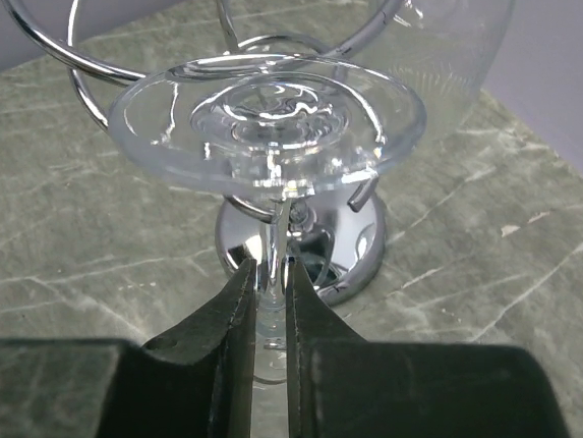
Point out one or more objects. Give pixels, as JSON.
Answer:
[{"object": "upside-down wine glass", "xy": [266, 121]}]

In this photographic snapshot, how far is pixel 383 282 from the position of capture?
12.78 inches

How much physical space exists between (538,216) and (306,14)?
0.37 m

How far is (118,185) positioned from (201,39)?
0.779 feet

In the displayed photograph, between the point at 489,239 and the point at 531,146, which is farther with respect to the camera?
the point at 531,146

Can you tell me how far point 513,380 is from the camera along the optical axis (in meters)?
0.03

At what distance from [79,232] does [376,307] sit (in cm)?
28.7

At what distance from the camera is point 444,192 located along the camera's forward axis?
361 mm

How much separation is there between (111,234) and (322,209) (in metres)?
0.20

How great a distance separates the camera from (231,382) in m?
0.08

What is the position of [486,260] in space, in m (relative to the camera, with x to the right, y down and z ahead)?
(0.158, 0.033, 0.325)

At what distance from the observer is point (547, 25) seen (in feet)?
1.11

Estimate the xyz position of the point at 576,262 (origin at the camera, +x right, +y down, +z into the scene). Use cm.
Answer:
(22.5, 3.4, 31.5)

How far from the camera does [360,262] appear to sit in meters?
0.32

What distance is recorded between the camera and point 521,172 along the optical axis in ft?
1.19

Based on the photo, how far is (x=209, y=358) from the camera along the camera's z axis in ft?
0.21

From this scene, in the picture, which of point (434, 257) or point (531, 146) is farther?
point (531, 146)

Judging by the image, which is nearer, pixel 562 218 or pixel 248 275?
pixel 248 275
